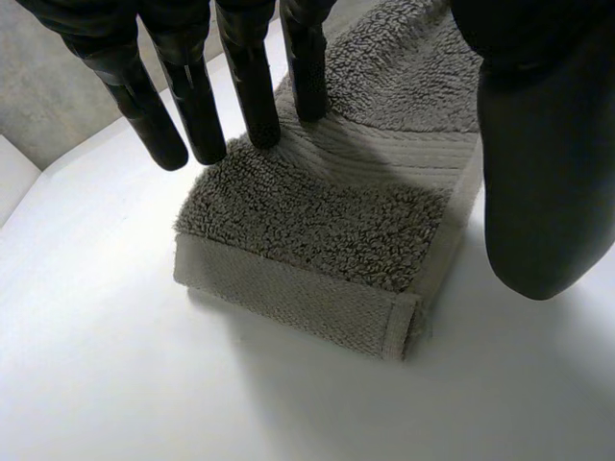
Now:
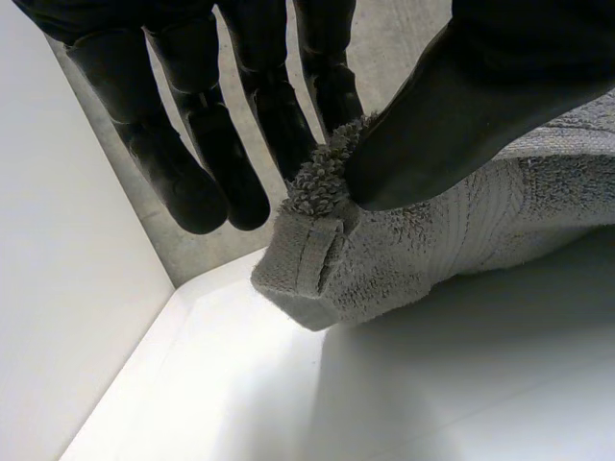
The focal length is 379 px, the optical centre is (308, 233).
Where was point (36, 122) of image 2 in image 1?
out of view
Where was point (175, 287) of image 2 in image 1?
[40, 170]
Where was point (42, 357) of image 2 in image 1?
out of view
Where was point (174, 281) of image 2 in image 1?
[38, 164]
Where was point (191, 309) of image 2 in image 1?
[50, 185]
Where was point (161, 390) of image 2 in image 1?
[15, 253]
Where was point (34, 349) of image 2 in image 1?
out of view
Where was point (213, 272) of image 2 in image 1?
[76, 148]
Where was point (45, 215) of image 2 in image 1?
out of view
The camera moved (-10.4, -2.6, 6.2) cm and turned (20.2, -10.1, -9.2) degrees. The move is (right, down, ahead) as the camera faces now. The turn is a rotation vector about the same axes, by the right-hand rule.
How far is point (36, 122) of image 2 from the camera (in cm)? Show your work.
Match in image 1: out of view, so can't triangulate
Depth by eye: about 47.5 cm
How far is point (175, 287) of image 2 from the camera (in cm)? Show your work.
Match in image 1: (40, 170)
Lens distortion: small
With the camera's turn undone = (40, 170) rotated by (-20.2, 10.1, 9.2) degrees = (134, 271)
Parallax in x = 134 - 175 = -41 px
Pixels from centre = 134 - 308 = -174 px
Depth = (focal length * move right - pixels from centre * move ahead) / parallax = (379 * (-10.4) - (-174) * 6.2) / (-41) = (-3941.6 - (-1078.8)) / (-41) = -2862.8 / (-41) = 69.8 cm
